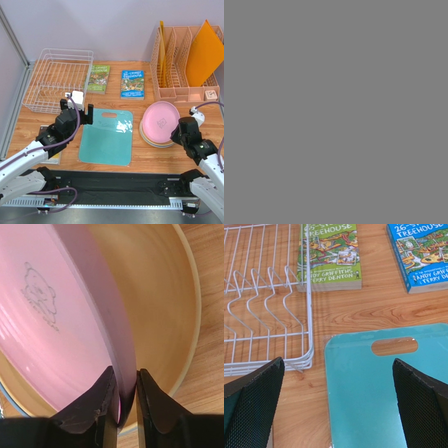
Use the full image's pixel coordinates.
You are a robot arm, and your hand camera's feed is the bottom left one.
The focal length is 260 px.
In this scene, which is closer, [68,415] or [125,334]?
[68,415]

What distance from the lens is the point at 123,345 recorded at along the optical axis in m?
0.111

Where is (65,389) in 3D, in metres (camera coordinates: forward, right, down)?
(0.192, -0.034, 0.039)

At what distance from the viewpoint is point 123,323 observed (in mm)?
112

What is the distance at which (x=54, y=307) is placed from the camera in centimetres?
16.7

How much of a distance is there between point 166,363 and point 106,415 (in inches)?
5.06

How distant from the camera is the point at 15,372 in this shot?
0.797ft

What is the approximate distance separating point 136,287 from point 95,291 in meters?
0.130

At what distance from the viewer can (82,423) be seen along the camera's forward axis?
0.074m

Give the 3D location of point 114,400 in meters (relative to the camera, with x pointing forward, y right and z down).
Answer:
(0.112, 0.001, 0.027)

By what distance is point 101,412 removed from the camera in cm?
8.5

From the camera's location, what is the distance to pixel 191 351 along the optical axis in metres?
0.196

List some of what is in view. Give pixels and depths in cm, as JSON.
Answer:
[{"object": "pink plate", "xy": [29, 302], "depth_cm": 18.3}]

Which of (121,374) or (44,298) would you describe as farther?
(44,298)

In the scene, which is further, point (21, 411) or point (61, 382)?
point (21, 411)

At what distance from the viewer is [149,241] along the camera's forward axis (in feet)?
0.683

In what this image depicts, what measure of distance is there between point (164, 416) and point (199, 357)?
154 mm

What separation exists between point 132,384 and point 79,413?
0.041 meters
